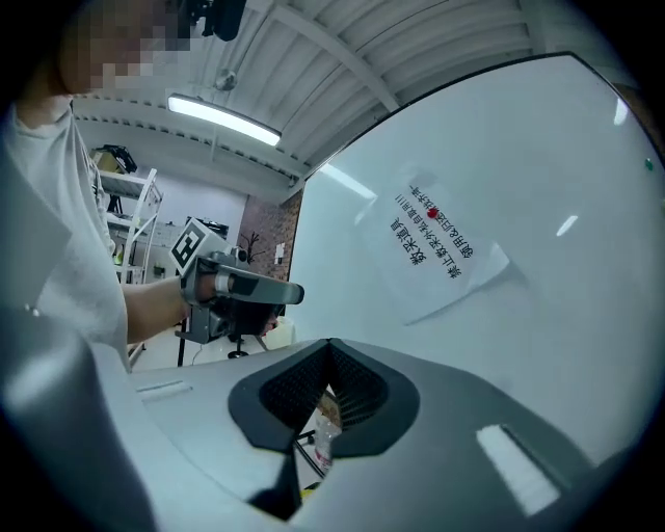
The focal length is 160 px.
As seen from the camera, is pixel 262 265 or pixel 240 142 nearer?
pixel 240 142

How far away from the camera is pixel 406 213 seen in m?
0.306

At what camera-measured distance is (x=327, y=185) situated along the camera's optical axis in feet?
1.836

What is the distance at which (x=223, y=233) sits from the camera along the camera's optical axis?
433.2cm

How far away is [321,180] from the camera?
1.973 feet

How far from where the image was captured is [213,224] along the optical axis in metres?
4.101

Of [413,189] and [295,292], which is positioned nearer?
[295,292]

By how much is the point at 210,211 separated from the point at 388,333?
563.9cm

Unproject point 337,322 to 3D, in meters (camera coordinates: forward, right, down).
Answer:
(0.425, 0.010, 0.167)

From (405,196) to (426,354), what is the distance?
0.320 meters

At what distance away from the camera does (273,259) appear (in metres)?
2.119

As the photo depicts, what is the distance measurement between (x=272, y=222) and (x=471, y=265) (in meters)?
2.678

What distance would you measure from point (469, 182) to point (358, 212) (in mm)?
269

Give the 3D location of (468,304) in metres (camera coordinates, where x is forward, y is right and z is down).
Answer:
(0.199, 0.212, 0.066)

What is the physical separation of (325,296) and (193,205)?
18.271 feet

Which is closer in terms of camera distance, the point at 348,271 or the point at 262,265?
the point at 348,271

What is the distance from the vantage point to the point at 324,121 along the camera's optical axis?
1.248 meters

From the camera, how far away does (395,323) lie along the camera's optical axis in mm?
296

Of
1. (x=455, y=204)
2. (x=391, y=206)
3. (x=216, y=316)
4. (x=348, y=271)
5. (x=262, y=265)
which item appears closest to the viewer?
(x=216, y=316)

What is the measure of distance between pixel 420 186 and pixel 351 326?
36.4 centimetres

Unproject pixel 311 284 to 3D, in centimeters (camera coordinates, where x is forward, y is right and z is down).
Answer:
(54.1, -7.8, 7.3)

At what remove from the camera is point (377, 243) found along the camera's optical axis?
0.356 m

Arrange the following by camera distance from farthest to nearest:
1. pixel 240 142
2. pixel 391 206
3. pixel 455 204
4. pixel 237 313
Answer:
pixel 240 142, pixel 391 206, pixel 455 204, pixel 237 313
